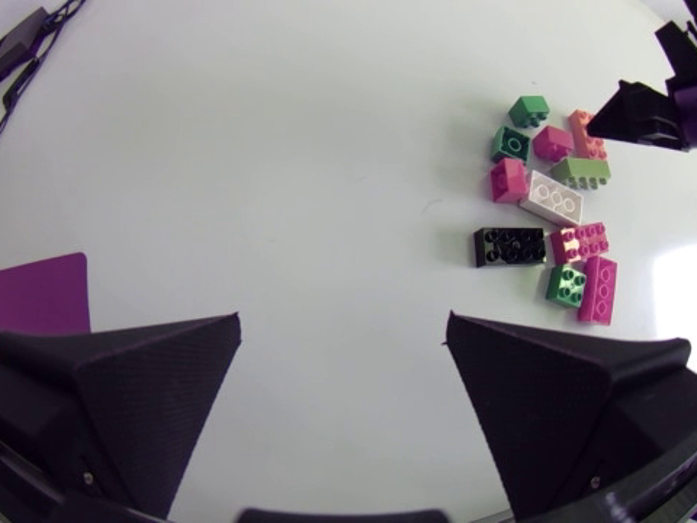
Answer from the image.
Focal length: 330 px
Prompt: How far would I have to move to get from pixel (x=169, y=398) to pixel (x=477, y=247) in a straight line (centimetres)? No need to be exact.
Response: 25 centimetres

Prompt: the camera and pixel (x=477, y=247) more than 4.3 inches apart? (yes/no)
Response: yes

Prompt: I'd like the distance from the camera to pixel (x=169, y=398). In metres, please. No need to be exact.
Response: 0.07 metres

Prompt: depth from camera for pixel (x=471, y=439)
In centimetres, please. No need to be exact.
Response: 25 centimetres

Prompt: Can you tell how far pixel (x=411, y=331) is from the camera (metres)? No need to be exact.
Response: 0.26 metres

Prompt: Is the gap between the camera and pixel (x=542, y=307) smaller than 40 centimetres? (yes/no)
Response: yes

